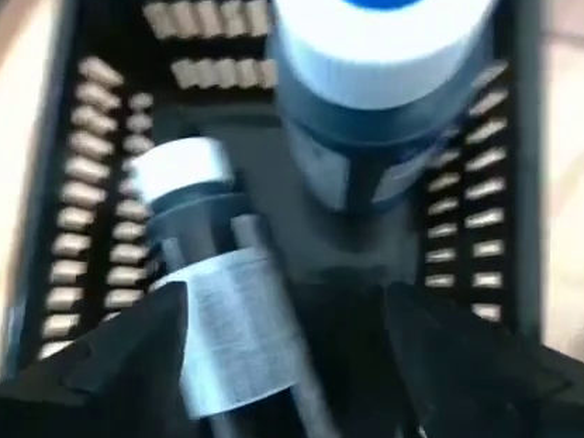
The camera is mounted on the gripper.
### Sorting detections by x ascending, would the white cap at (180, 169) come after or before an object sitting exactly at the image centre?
Before

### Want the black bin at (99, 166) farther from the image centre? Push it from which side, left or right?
Right

